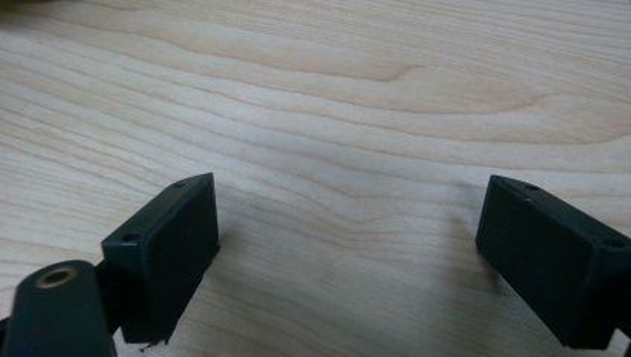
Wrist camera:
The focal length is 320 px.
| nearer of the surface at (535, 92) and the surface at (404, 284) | the surface at (404, 284) |
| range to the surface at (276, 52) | 14 cm |
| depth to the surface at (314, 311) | 9 cm |
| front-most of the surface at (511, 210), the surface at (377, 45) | the surface at (511, 210) |
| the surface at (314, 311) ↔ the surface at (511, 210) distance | 6 cm |
